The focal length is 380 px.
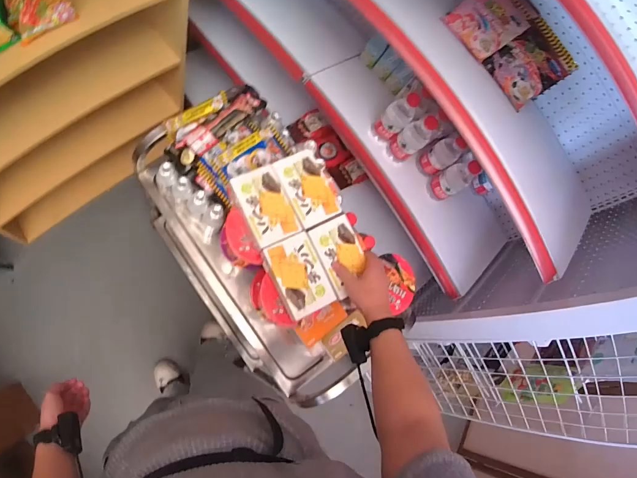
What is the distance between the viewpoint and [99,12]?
0.651 meters

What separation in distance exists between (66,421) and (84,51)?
939 millimetres

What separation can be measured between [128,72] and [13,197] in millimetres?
599

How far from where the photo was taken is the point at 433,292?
1260 millimetres

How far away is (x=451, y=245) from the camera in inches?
37.81

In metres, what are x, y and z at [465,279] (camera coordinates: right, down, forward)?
(0.406, 0.107, 0.969)

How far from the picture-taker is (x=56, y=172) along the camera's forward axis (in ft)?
3.387

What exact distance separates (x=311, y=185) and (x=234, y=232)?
185 mm

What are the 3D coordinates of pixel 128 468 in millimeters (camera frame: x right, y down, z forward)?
(-230, 309, 382)

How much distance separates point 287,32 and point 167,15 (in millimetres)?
341

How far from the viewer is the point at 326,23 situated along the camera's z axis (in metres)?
0.990

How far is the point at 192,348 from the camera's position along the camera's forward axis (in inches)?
55.91

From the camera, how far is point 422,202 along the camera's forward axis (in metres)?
0.947

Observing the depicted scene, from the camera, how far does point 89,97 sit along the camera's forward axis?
2.947 ft

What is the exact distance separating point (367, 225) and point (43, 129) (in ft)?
3.402

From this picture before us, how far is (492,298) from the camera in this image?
986mm

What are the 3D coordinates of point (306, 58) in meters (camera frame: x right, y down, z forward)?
(-0.011, -0.480, 0.930)
